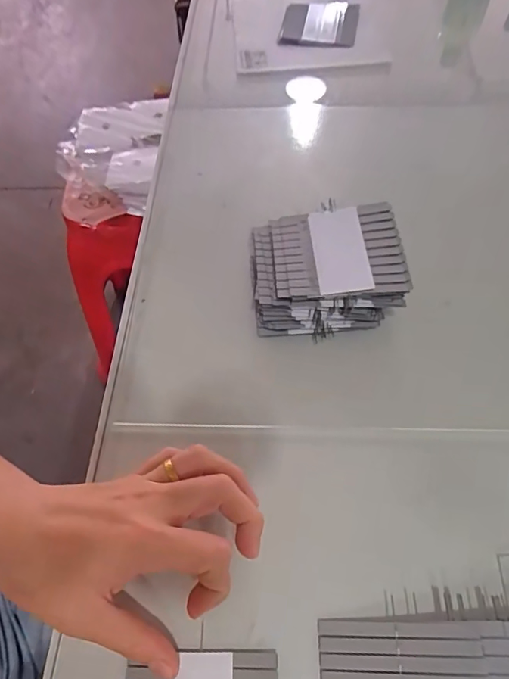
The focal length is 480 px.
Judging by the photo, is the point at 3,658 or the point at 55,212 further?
the point at 55,212

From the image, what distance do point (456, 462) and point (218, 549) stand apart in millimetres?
163

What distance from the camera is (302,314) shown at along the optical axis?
340 millimetres

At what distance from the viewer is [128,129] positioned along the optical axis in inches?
36.39

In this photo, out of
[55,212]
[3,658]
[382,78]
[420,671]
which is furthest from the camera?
[55,212]

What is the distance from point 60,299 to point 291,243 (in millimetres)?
1294

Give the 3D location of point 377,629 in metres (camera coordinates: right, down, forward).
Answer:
(0.064, 0.150, 0.231)

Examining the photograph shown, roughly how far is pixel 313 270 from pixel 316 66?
1.081ft

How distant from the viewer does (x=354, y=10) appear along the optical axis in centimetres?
58.2

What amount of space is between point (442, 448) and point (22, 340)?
1403 mm

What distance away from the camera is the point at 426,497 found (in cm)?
28.2

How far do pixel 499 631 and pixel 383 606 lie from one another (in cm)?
5.5

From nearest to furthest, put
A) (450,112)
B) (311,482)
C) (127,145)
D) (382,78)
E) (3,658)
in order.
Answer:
(311,482), (3,658), (450,112), (382,78), (127,145)

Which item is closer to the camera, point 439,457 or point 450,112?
point 439,457

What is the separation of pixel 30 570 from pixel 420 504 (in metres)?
0.217

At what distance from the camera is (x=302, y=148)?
0.532 meters

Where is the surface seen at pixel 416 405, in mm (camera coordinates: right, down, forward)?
(123, 52, 368)

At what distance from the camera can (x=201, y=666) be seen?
22.4 centimetres

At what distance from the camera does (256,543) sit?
243 millimetres

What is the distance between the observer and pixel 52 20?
2336mm

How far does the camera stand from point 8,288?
1558mm

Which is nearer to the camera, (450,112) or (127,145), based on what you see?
(450,112)

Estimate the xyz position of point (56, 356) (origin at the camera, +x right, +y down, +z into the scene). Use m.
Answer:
(-0.563, 0.054, 1.354)
